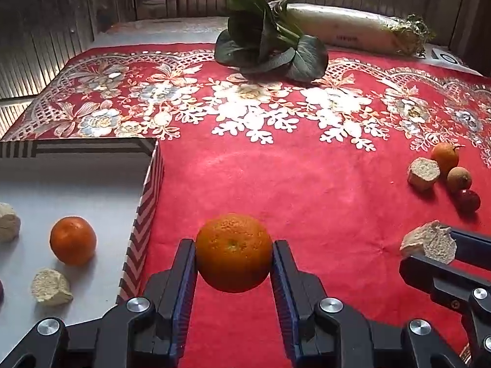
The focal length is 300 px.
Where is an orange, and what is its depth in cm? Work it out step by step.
Position in the image: (233, 251)
Edges: (234, 214), (234, 293)
Size in the image = 293 - 214 = 79 px
Physical size ~ 3.0 cm
Distance from the camera = focal length * physical size / size in the image = 300 * 3.0 / 79 = 11.4 cm
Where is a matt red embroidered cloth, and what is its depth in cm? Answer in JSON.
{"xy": [285, 177], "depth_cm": 25.5}
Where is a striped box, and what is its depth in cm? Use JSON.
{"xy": [142, 210], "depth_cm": 18.9}
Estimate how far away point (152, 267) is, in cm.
19.4
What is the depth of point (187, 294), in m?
0.091
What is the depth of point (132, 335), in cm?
6.8
